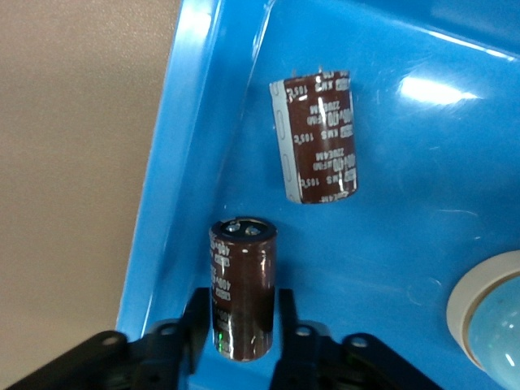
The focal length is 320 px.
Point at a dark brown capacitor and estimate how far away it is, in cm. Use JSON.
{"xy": [242, 288], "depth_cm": 13.1}
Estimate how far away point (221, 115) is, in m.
0.129
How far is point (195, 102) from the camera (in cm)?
11.0
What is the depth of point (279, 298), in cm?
14.9
